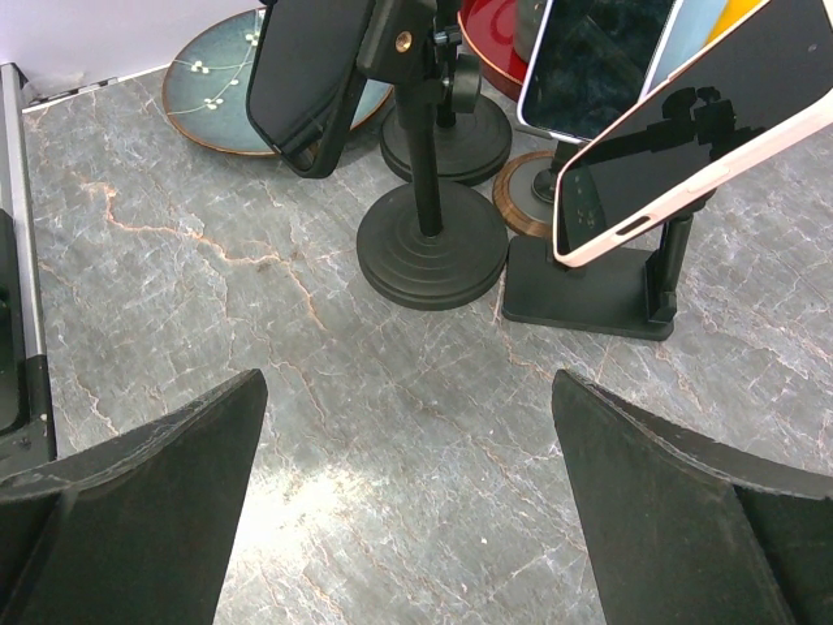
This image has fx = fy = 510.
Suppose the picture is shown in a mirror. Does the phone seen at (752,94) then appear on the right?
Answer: no
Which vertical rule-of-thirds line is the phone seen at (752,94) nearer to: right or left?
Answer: right
